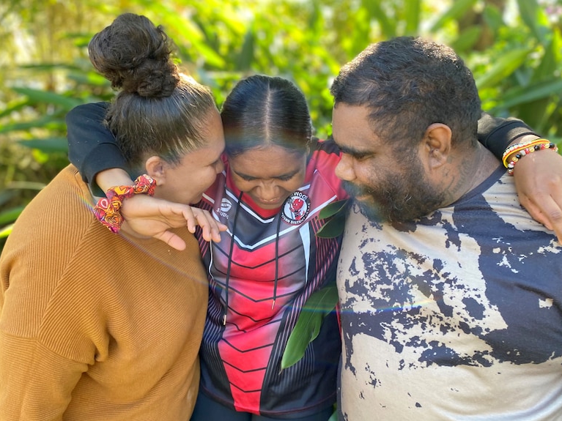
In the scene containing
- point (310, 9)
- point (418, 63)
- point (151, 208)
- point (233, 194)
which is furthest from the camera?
point (310, 9)

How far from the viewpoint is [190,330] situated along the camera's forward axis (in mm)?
1483

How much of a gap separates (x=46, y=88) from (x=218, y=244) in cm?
406

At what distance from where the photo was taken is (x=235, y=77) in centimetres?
284

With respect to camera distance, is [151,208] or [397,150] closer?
[151,208]

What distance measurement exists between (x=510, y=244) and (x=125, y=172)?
955mm

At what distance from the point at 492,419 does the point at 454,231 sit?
48 centimetres

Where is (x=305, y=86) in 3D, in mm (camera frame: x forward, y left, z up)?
(3149, -150, 768)

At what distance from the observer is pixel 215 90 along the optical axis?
2.70 metres

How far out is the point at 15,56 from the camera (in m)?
5.05

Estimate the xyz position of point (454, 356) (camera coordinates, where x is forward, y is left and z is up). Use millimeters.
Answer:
(1280, -437, -367)

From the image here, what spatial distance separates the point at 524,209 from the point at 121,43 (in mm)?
1065

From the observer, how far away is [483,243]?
1.27m

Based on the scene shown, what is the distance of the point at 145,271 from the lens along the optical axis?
1332mm

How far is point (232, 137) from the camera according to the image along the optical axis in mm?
1470

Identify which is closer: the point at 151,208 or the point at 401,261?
the point at 151,208

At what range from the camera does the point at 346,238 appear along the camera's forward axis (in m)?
1.52

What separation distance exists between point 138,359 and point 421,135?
0.94 meters

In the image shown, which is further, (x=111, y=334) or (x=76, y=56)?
(x=76, y=56)

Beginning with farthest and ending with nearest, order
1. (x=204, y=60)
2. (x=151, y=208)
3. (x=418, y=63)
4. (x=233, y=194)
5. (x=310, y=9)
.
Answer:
(x=310, y=9), (x=204, y=60), (x=233, y=194), (x=418, y=63), (x=151, y=208)

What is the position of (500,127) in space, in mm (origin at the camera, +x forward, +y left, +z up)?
(1450, -627, 236)

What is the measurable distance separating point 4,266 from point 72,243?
0.19 metres

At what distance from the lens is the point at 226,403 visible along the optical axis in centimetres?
162
